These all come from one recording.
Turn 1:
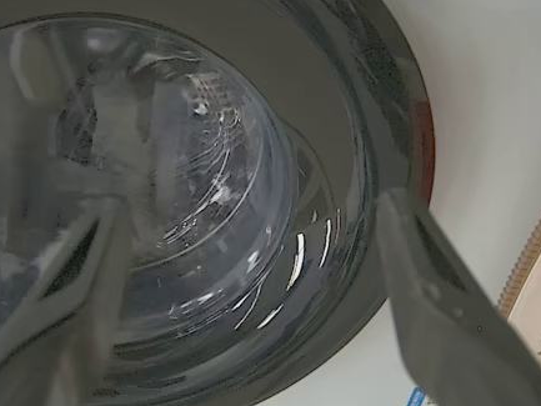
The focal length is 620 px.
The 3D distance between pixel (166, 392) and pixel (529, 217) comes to 38 cm.
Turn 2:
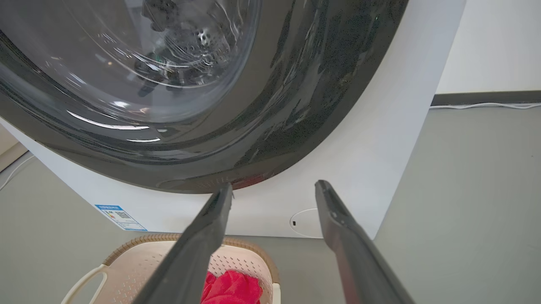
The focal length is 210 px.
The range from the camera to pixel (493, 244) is 37 cm.
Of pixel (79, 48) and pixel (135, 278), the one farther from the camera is pixel (135, 278).
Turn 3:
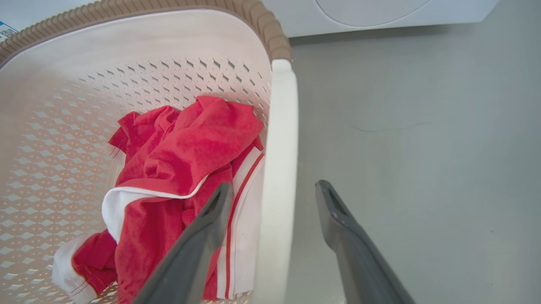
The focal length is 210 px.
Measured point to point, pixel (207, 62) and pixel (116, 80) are 10 cm apart.
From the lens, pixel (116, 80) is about 19 cm away.
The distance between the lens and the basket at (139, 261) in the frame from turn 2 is 36 cm.
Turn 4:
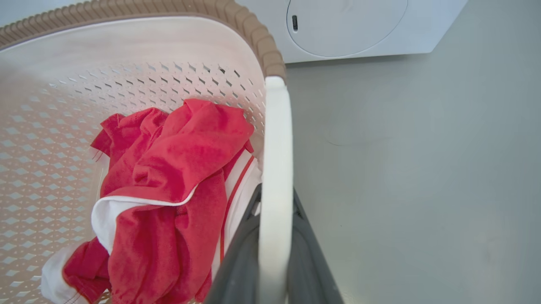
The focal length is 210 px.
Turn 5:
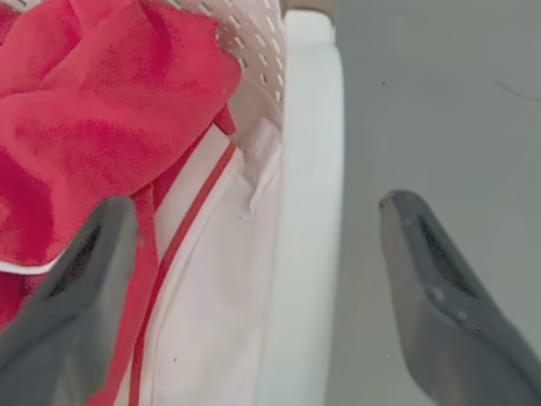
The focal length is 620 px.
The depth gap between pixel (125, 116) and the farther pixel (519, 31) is 8 cm.
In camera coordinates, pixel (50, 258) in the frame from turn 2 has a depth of 51 cm.
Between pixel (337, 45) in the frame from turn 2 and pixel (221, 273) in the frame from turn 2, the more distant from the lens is pixel (221, 273) in the frame from turn 2.
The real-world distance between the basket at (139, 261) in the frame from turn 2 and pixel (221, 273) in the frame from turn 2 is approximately 15 cm.
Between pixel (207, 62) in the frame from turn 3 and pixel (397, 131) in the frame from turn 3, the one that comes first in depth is pixel (207, 62) in the frame from turn 3.
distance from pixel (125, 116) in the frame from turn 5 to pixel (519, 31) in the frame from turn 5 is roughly 17 cm
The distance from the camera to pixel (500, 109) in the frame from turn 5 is 24 cm.
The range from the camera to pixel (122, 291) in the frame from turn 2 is 33 cm.
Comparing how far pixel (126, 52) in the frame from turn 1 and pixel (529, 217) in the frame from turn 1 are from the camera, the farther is pixel (529, 217) in the frame from turn 1.
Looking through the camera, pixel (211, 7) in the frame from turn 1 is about 38 cm away.
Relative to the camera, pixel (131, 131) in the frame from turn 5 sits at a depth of 16 cm.
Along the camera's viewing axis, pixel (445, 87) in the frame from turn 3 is 20 cm out.
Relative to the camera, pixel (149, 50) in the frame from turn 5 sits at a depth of 17 cm.
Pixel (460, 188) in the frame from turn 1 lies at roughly 55 cm from the camera.
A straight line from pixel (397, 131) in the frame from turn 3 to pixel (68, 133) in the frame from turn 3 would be 33 cm long.
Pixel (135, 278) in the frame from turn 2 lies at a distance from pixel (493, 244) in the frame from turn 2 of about 66 cm.
